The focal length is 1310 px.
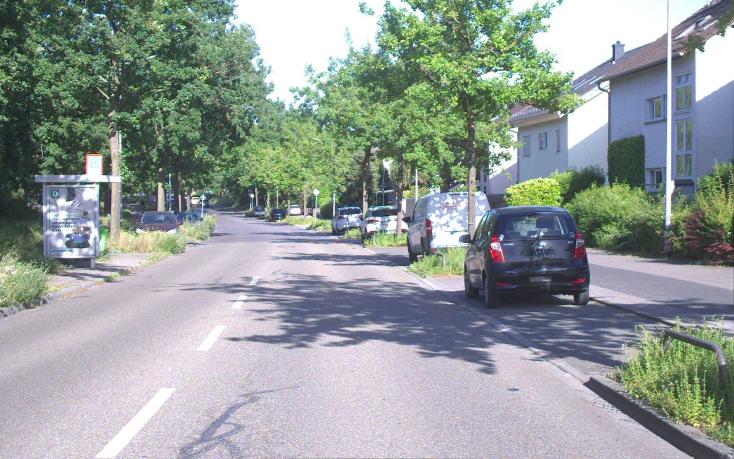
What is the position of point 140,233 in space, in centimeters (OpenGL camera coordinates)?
(-859, -34, -5022)

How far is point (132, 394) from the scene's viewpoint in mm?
10645

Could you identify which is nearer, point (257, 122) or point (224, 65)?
point (224, 65)

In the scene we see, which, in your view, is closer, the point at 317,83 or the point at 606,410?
the point at 606,410

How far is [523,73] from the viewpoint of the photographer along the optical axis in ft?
97.6

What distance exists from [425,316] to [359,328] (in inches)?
82.3

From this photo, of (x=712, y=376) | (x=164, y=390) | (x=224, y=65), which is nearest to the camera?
(x=712, y=376)

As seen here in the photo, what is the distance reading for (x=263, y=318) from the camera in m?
18.0

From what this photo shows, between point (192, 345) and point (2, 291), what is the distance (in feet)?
20.1

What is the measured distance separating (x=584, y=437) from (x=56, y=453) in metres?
3.46

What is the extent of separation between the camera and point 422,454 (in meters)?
8.20

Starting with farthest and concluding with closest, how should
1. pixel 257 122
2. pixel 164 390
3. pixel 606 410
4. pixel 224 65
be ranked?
pixel 257 122 → pixel 224 65 → pixel 164 390 → pixel 606 410

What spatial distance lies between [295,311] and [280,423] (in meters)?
10.1

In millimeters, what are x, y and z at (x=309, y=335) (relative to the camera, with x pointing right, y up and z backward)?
(-668, -1315, -15740)

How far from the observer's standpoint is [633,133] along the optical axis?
57662 mm

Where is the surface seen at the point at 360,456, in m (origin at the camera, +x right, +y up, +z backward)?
(-0.02, -1.42, -8.11)

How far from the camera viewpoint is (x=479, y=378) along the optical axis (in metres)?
11.8

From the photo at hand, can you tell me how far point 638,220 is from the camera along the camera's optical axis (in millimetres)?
38305

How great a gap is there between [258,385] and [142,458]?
10.6 ft

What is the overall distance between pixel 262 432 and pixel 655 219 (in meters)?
27.9

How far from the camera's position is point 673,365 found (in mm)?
10390

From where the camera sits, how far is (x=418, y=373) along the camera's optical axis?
12109 mm

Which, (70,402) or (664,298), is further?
(664,298)
